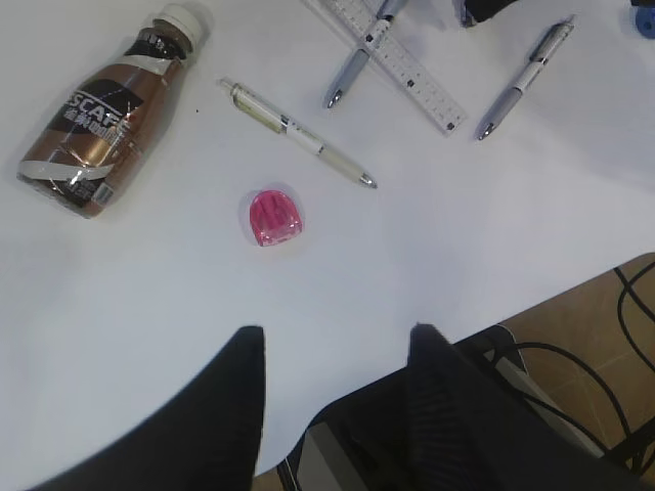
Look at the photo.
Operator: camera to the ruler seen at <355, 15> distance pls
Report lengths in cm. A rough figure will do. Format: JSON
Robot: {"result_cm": 42}
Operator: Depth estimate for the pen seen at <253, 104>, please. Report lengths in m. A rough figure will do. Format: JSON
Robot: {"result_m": 0.40}
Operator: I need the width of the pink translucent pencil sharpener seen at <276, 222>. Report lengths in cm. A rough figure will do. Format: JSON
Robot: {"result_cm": 4}
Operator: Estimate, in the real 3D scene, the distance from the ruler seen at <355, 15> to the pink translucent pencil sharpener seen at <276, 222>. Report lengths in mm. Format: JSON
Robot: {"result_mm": 188}
